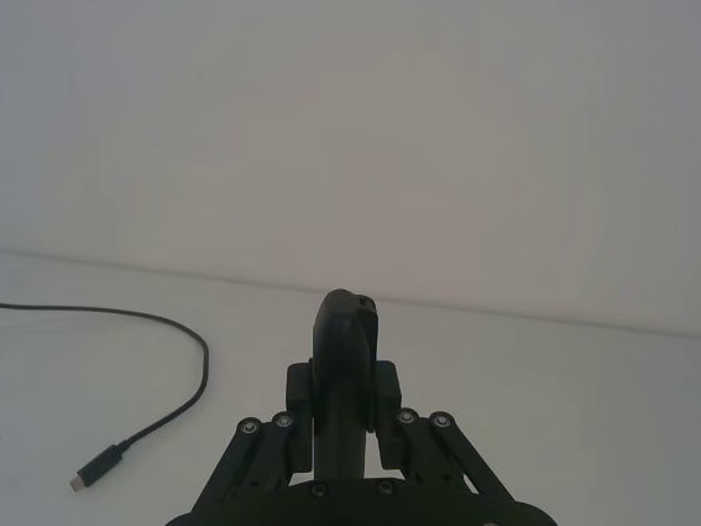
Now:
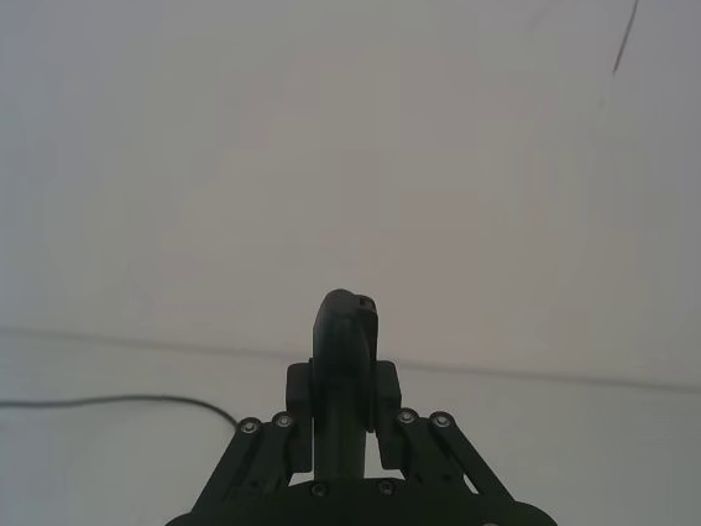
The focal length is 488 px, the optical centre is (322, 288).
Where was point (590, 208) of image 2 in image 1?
[585, 137]
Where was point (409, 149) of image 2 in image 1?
[404, 59]
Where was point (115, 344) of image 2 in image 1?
[79, 260]
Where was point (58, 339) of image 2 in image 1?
[18, 252]
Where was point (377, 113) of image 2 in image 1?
[372, 16]
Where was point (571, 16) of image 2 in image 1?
out of view
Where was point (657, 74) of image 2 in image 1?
out of view
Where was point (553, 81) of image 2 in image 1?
out of view
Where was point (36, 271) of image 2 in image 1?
out of view
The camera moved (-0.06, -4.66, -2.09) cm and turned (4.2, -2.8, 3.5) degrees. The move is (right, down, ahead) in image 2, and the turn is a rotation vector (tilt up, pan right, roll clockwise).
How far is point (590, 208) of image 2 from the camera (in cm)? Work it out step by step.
Same point in image 1: (585, 137)
Lens distortion: small
Without the rotation = (585, 137) rotated by (-4.2, 2.8, -3.5) degrees = (602, 155)
Parallax in y = 155 - 208 = -53 px
Pixels from centre = 155 - 288 = -133 px
Depth = (focal length · move down - pixels from centre · move ahead) / parallax = (488 · (-4.66) - (-133) · (-2.09)) / (-53) = (-2274.08 - 277.97) / (-53) = -2552.05 / (-53) = 48.2 cm
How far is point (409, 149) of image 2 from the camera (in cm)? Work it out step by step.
Same point in image 1: (404, 59)
Lens distortion: small
Without the rotation = (404, 59) rotated by (-4.2, 2.8, -3.5) degrees = (413, 94)
Parallax in y = 94 - 149 = -55 px
Pixels from centre = 94 - 288 = -194 px
Depth = (focal length · move down - pixels from centre · move ahead) / parallax = (488 · (-4.66) - (-194) · (-2.09)) / (-55) = (-2274.08 - 405.46) / (-55) = -2679.54 / (-55) = 48.7 cm
